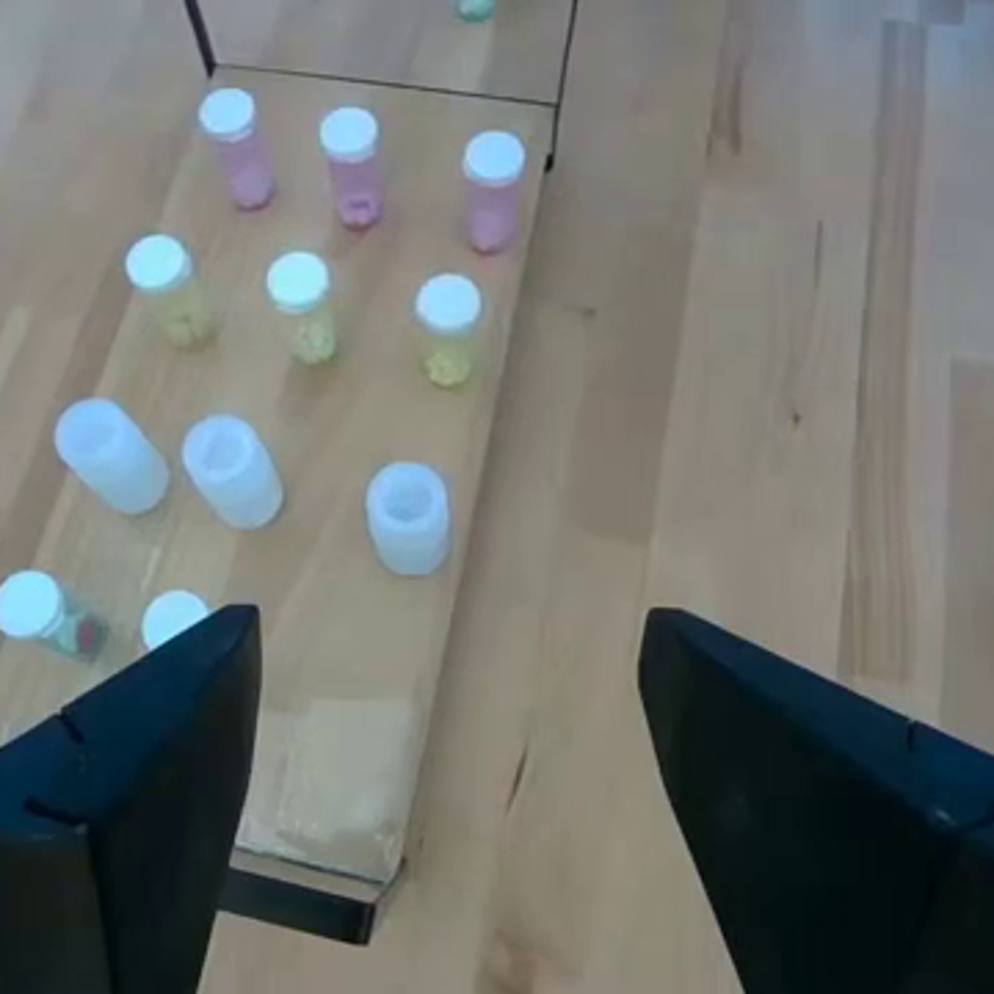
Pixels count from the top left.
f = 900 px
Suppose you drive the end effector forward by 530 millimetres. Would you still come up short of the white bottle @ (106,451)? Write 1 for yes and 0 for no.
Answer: 0
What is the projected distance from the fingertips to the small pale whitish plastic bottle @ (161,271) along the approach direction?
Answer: 12.3 inches
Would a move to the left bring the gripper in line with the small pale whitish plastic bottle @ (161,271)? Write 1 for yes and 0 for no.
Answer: 1
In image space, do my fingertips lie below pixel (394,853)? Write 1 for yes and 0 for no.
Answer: 0
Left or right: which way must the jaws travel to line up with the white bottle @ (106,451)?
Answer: Left
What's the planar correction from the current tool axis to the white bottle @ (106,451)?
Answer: 4.8 inches left / 2.0 inches down
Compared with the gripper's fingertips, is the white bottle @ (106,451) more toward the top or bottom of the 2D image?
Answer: Top
